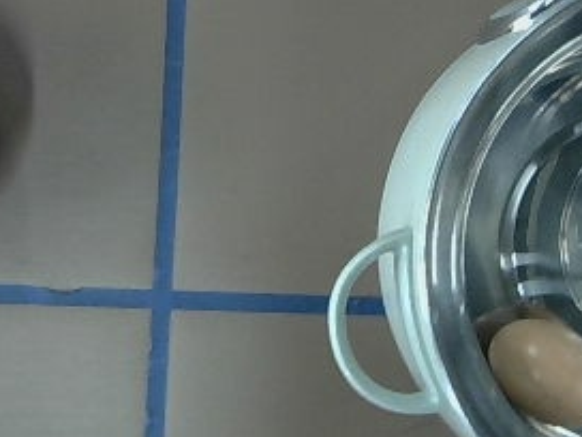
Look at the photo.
Roughly how far is the point at <212, 138> from the point at <236, 373> in the actual scene? No need to be exact. Reply in plain English. Estimated: 12cm.
Camera-to-point at <392, 341> range? No need to be exact. Reply in plain English. 52cm.
The point at <212, 138> is how far from the camera? No need to be exact. Reply in plain English. Somewhere near 51cm.
